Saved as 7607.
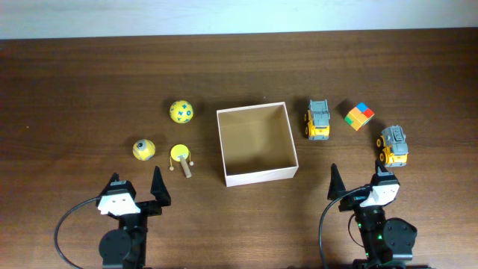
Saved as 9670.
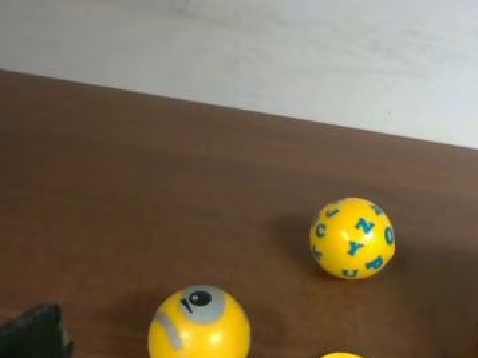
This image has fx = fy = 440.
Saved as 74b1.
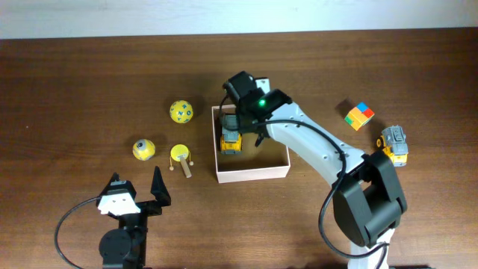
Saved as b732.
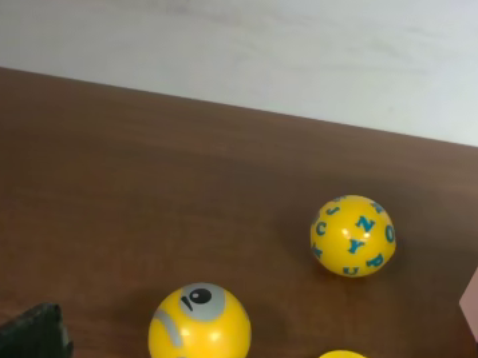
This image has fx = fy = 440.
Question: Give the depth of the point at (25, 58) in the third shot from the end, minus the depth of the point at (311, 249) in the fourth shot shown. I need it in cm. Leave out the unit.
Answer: 25.5

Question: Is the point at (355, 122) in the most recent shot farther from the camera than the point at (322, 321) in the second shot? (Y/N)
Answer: Y

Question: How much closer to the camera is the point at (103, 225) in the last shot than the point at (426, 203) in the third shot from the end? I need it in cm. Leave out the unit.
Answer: 8.4

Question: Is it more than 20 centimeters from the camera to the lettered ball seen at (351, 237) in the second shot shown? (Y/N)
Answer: Y

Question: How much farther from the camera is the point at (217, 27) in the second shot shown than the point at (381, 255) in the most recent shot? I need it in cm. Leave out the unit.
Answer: 25.4

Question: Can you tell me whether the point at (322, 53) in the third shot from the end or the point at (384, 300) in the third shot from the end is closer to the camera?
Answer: point at (384, 300) in the third shot from the end

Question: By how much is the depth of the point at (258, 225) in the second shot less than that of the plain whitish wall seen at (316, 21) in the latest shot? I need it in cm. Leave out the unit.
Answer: 14.8

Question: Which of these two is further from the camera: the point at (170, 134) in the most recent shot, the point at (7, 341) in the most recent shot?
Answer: point at (170, 134) in the most recent shot

